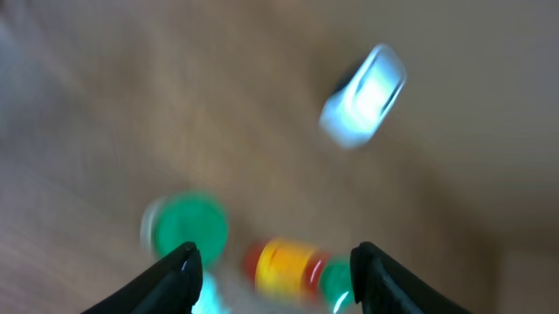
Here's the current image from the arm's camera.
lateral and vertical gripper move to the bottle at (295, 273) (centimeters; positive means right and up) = 1.7, -16.5
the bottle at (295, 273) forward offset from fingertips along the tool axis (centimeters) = 14.0
